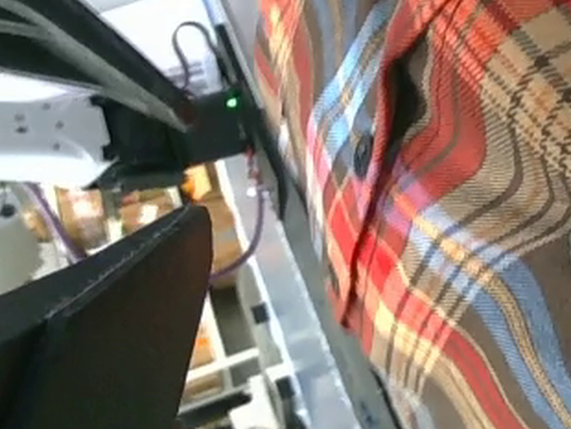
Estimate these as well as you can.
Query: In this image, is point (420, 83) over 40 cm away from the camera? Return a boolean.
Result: false
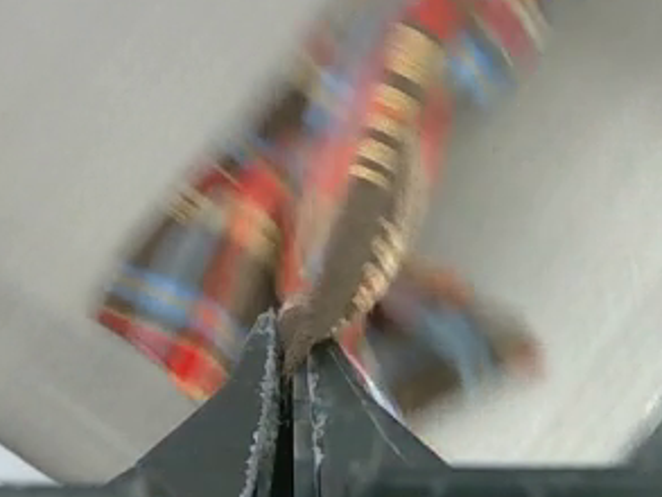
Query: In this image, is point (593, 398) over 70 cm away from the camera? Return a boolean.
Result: false
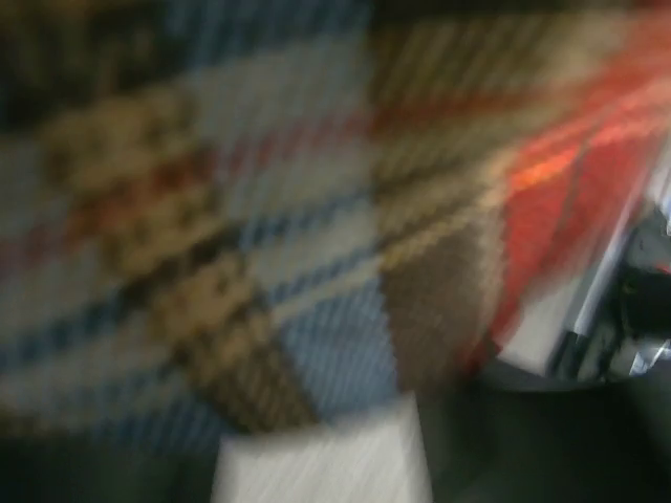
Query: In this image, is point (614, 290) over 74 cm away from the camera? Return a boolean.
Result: false
